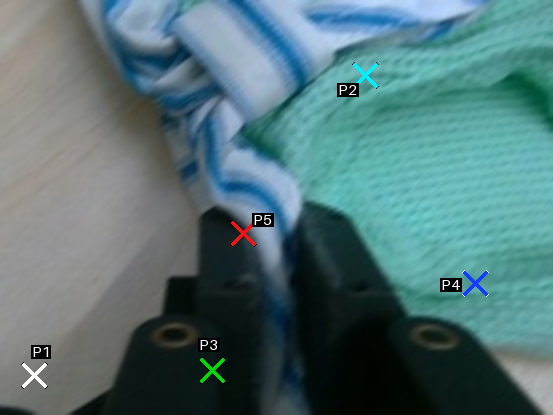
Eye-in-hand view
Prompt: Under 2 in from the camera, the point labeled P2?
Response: nope

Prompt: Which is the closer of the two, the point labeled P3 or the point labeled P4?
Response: the point labeled P3

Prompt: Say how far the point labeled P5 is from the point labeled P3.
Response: ~1.3 in

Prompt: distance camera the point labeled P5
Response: ~3.6 in

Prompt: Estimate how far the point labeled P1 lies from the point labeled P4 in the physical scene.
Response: ~3.2 in

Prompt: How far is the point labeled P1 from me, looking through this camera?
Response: ~3.9 in

